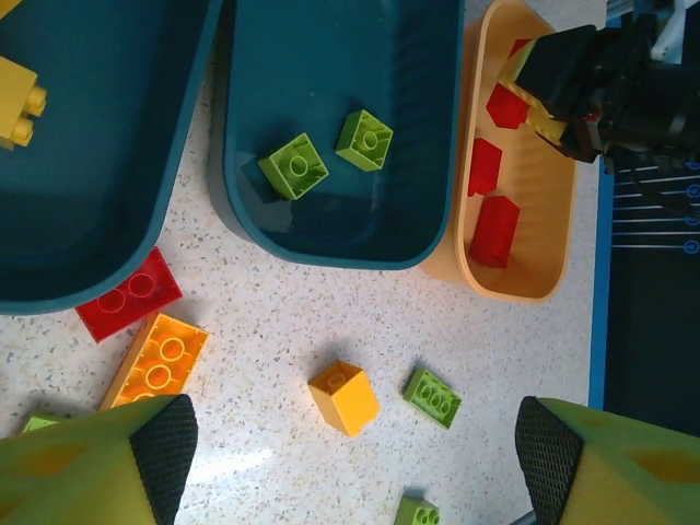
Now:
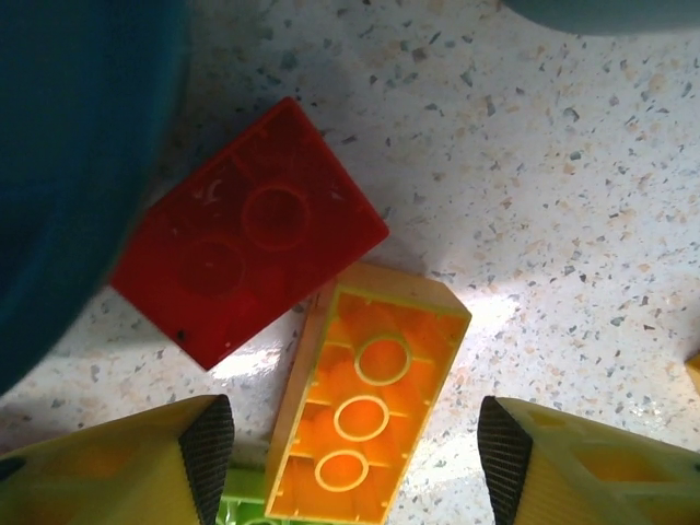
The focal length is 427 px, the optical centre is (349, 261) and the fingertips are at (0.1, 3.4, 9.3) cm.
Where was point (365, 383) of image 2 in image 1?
[162, 359]
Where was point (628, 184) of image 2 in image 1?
[278, 298]
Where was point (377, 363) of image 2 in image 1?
[169, 351]
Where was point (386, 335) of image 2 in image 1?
[175, 337]
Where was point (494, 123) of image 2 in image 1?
[226, 267]
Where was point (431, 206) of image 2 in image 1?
[198, 296]
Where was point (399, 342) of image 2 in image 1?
[180, 342]
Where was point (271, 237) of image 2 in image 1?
[138, 292]
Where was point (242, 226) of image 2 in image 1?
[127, 286]
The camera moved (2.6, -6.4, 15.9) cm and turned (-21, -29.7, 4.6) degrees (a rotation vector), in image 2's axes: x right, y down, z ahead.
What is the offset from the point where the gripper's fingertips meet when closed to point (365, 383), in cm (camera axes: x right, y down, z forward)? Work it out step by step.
In image 1: (162, 359)
Lens distortion: small
Corrected for the turn = (162, 359) rotated by (21, 29.7, -4.6) degrees = (399, 200)
Parallax in y = 200 - 383 = -183 px
Pixels from centre = 200 - 261 = -61 px
Depth = (focal length * move down - pixels from centre * move ahead) / parallax = (427 * (-6.4) - (-61) * 15.9) / (-183) = (-2732.8 - (-969.9)) / (-183) = -1762.9 / (-183) = 9.6 cm
Right of the camera = (x - centre x) * depth / focal length = (365 - 349) * 9.6 / 427 = 0.4 cm
Down from the camera = (y - centre y) * depth / focal length = (383 - 261) * 9.6 / 427 = 2.7 cm
Offset = (right, down, depth) - fingertips = (0.4, 2.7, 9.6) - (0.1, 3.4, 9.3) = (0.3, -0.7, 0.3) cm
Between the fingers? maybe
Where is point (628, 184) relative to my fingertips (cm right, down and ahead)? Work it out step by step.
In image 1: (278, 298)
Lens distortion: small
Corrected for the turn = (278, 298) rotated by (21, 29.7, -4.6) degrees = (507, 129)
Parallax in x = 507 - 628 = -121 px
Pixels from centre = 507 - 349 = 158 px
Depth = (focal length * move right - pixels from centre * move ahead) / parallax = (427 * 2.6 - 158 * 15.9) / (-121) = (1110.2 - 2512.2) / (-121) = -1402 / (-121) = 11.6 cm
Right of the camera = (x - centre x) * depth / focal length = (628 - 349) * 11.6 / 427 = 7.6 cm
Down from the camera = (y - centre y) * depth / focal length = (184 - 261) * 11.6 / 427 = -2.1 cm
Offset = (right, down, depth) - fingertips = (7.6, -2.1, 11.6) - (0.1, 3.4, 9.3) = (7.5, -5.5, 2.3) cm
Between the fingers? no
